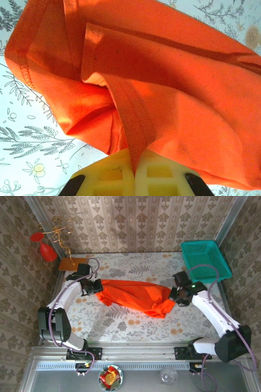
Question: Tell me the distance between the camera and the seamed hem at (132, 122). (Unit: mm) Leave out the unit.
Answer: 100

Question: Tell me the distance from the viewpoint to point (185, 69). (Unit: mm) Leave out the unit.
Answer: 225

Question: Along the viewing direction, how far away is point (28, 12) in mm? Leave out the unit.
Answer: 153

